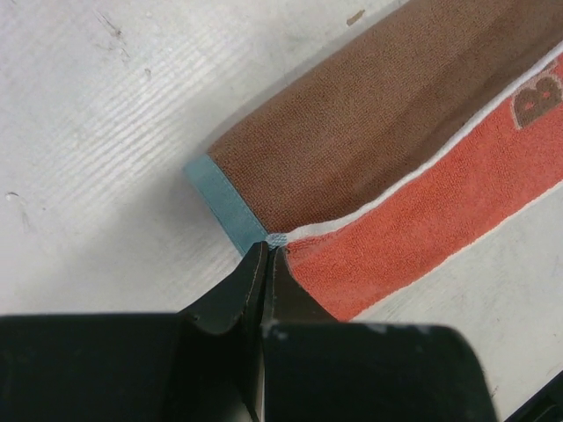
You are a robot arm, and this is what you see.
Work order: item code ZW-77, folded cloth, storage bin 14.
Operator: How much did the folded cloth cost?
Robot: The photo can't show what the cloth cost, so I can't tell.
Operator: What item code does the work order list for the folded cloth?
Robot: The work order lists the item code ZW-77.
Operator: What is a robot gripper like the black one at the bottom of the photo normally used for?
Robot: Grasping and moving objects
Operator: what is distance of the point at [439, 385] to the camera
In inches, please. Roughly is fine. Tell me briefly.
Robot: Maybe 1 in.
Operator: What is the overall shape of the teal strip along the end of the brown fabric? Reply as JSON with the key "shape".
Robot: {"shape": "rectangle"}
